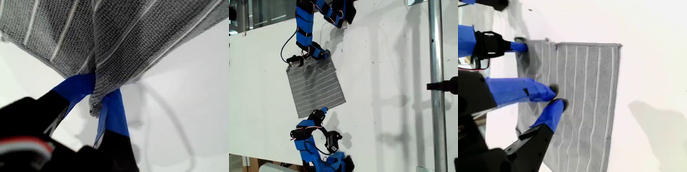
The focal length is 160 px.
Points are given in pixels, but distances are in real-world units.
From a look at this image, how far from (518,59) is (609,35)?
13.79 inches

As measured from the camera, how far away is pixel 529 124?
491mm

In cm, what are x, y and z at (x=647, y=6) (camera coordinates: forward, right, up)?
(20.7, 9.5, 10.1)

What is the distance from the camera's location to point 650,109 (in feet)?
0.704

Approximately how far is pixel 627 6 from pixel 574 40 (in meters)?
0.116

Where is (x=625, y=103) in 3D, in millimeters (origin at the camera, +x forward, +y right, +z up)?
(240, 78, -26)

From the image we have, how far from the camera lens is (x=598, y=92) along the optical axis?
279mm

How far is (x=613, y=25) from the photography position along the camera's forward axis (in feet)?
0.812

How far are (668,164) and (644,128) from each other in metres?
0.050

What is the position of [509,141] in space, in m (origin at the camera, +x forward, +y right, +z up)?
(0.634, -0.251, -0.217)

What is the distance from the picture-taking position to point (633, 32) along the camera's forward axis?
224mm

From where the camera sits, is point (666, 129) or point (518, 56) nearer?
point (666, 129)

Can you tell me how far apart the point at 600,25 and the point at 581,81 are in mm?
104

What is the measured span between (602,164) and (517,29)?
0.443 m

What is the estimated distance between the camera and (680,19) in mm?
181

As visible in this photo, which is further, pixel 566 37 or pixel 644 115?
pixel 566 37

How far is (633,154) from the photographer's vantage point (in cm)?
23.8

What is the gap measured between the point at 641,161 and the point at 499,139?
0.673m

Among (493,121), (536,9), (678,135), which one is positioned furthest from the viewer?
(493,121)

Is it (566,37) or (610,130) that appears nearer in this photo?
(610,130)

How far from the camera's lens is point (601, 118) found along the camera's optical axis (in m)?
0.276

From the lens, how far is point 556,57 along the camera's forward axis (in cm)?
36.1

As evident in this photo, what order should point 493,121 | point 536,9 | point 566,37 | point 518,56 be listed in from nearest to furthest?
1. point 566,37
2. point 536,9
3. point 518,56
4. point 493,121
